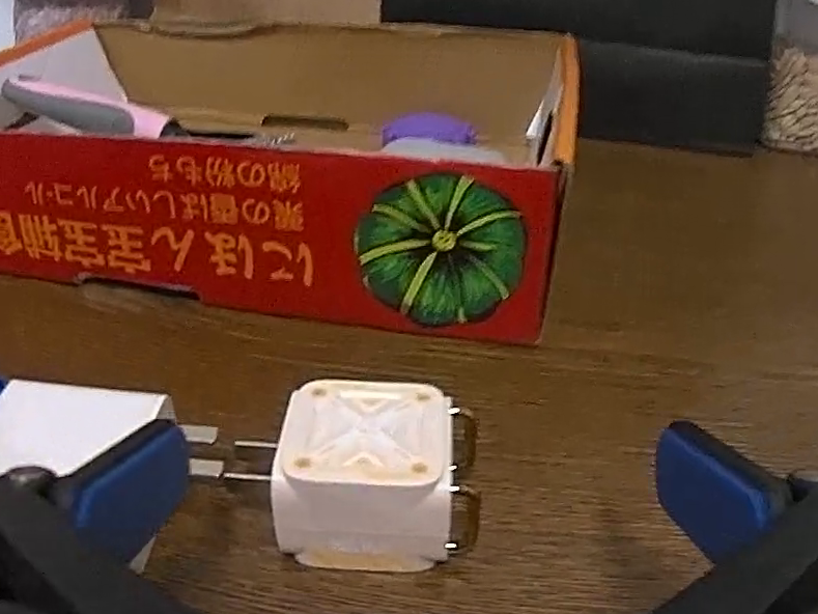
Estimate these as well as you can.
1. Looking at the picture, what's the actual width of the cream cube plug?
That'd be about 4.4cm.
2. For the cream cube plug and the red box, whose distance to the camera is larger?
The farther one is the red box.
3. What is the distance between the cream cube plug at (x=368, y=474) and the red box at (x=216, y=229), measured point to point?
Roughly 13.3cm in a straight line.
